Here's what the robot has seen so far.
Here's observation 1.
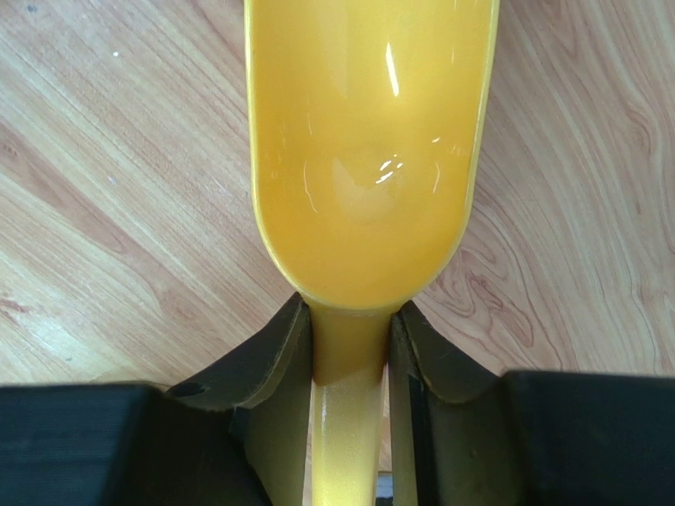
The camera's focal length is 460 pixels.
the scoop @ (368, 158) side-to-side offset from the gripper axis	right: 0.6 cm
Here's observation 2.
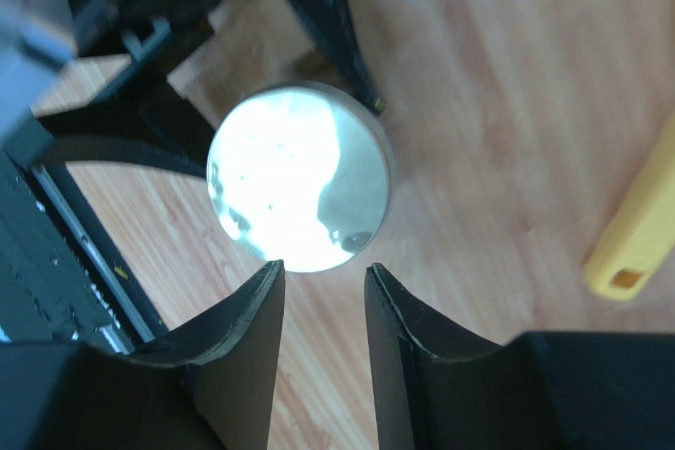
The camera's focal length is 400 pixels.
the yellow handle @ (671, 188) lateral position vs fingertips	right: 14.9 cm
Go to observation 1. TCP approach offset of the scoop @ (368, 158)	1.3 cm
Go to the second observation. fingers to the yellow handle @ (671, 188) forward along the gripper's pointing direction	3.9 cm
